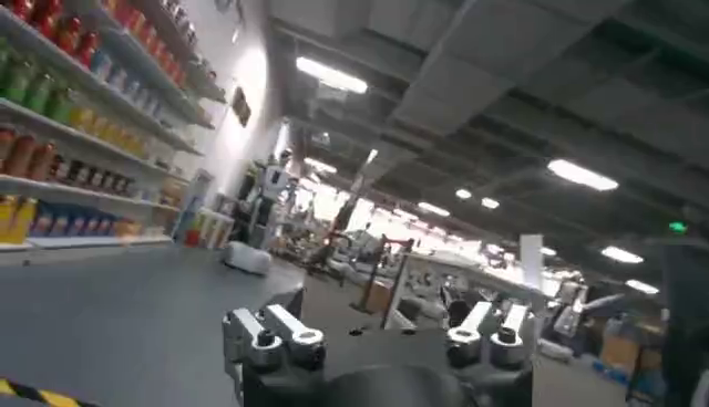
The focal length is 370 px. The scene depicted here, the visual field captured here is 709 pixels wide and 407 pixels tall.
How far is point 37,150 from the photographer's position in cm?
196.1

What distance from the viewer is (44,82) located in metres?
1.799

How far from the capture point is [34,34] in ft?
5.191

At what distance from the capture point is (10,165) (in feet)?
6.031

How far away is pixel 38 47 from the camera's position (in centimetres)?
171.5

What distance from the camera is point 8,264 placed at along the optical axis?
1.937 meters
